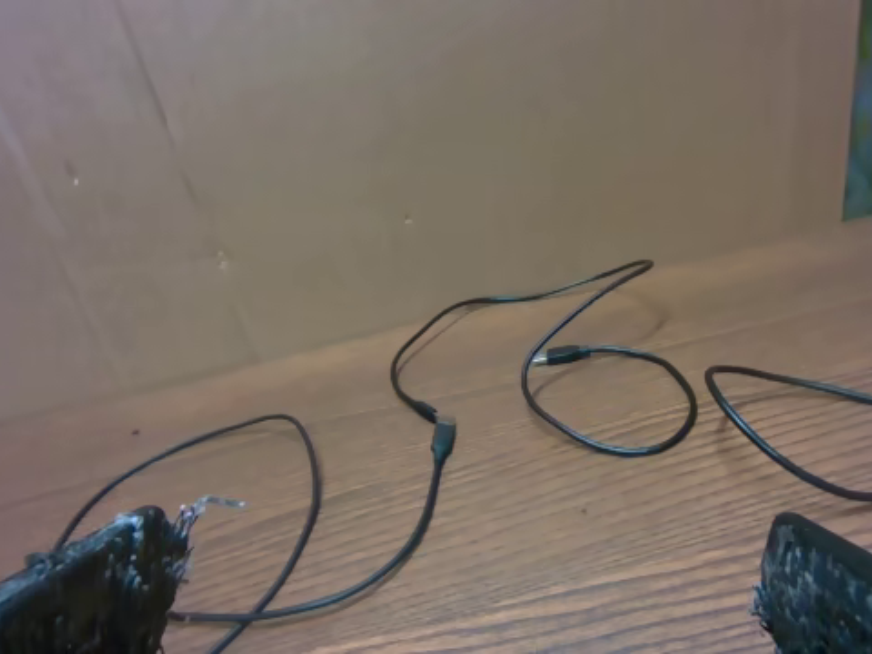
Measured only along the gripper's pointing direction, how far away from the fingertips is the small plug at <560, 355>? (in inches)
About 14.9 in along the axis.
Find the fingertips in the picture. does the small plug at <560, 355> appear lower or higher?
The small plug at <560, 355> is higher in the picture.
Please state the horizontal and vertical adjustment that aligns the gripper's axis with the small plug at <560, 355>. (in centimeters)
The gripper should go 6.6 cm to the right and 16.3 cm down.
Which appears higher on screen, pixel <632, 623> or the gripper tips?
In the picture, the gripper tips appear higher than pixel <632, 623>.
